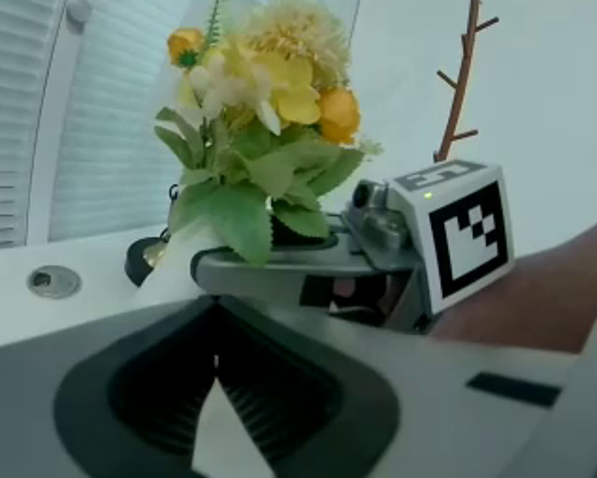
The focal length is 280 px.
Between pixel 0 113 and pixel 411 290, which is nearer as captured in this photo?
pixel 411 290

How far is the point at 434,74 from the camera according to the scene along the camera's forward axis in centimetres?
112.8

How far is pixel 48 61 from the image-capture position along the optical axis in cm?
20.4

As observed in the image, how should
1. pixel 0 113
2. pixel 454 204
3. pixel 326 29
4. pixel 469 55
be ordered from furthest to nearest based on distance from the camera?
pixel 469 55 > pixel 0 113 > pixel 454 204 > pixel 326 29

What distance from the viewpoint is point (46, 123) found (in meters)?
0.24

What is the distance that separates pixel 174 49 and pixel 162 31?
258mm

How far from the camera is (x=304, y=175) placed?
0.16 metres

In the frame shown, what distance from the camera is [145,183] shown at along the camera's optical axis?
0.45 metres

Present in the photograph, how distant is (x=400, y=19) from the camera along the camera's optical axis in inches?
42.99

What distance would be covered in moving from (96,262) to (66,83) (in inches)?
9.91

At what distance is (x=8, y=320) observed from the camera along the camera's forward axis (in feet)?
0.64

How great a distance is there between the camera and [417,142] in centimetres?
122.9

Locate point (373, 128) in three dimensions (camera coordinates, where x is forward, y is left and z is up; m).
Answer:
(1.263, -0.362, 0.480)

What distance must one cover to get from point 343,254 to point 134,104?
39.8 centimetres

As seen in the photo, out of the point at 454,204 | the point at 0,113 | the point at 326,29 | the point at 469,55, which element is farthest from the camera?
the point at 469,55

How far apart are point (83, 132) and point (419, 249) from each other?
1.359 feet

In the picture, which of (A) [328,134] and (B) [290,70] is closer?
(B) [290,70]

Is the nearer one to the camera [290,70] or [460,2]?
[290,70]

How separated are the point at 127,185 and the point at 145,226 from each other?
10.1cm

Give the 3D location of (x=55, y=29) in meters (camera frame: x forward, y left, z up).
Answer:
(0.189, 0.279, 0.238)

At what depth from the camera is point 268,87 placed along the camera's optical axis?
0.14 metres

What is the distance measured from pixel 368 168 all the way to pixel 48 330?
130.0cm

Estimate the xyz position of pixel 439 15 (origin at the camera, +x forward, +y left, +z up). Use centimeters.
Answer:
(104.2, -72.0, 93.3)
